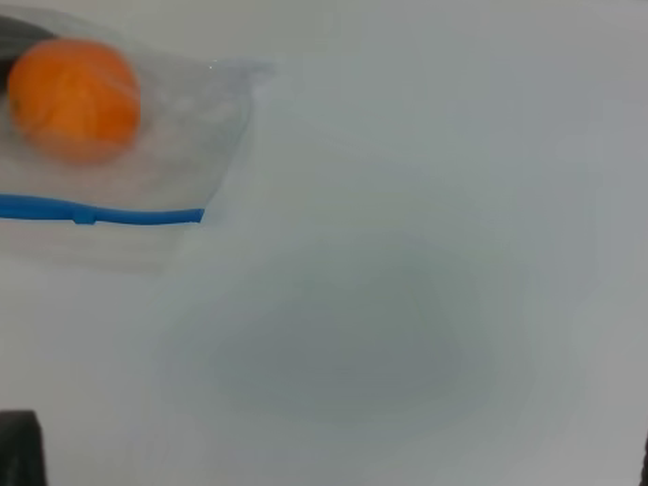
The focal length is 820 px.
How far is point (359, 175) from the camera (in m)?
0.535
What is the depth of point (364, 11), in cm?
65.8
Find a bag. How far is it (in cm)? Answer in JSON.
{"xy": [19, 112], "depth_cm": 49.3}
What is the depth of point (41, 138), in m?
0.497
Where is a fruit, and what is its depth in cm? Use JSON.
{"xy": [74, 88], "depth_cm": 48.1}
